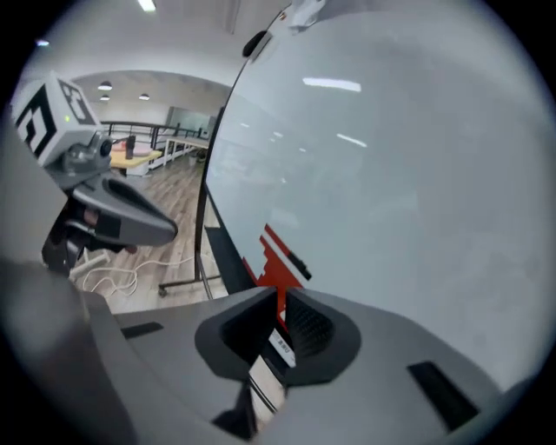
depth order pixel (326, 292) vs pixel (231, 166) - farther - Pixel (231, 166)
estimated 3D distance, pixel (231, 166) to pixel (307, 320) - 13.1 in
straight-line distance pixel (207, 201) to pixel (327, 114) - 25.3 in
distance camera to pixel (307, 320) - 2.9 in
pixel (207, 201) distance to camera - 23.7 in
